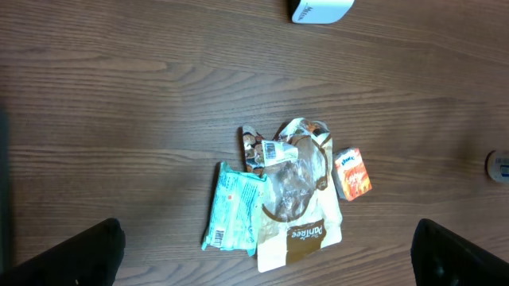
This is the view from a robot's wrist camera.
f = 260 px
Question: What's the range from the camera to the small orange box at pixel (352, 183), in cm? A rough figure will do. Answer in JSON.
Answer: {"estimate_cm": 41}

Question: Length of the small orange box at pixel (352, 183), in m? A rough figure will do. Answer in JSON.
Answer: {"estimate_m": 0.08}

